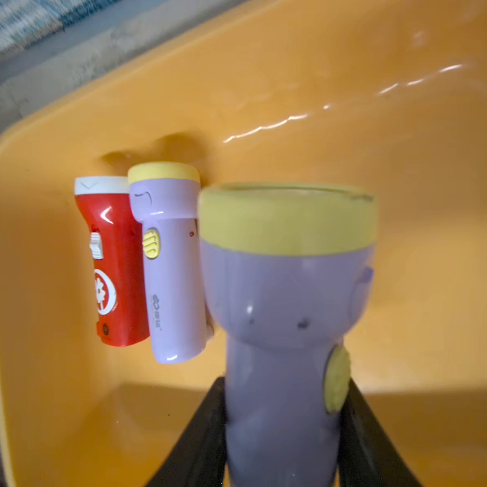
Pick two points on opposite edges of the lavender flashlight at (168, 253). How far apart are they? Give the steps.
True size ≈ 12.1 cm
Endpoints: (162, 162), (177, 362)
Size in the image = sqrt((177 - 162)^2 + (362 - 162)^2) = 201 px
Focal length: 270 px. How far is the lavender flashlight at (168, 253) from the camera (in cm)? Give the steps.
Depth = focal length * true size / size in the image = 270 * 12.1 / 201 = 16.3 cm
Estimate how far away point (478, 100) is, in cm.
15.3
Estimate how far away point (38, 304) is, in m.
0.203
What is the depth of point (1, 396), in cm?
18.1
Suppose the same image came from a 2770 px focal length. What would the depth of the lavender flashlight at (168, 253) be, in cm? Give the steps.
Depth = focal length * true size / size in the image = 2770 * 12.1 / 201 = 166.8 cm
